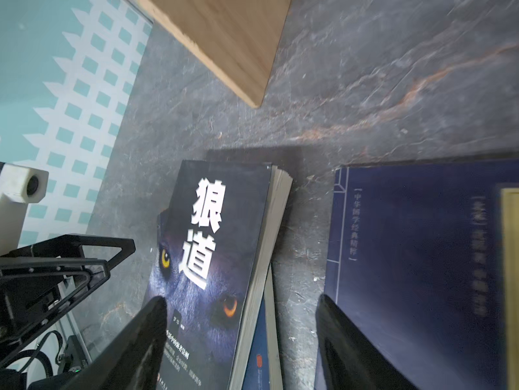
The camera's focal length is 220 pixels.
The separation between the fingertips and the book @ (441, 266) measures 117 mm.
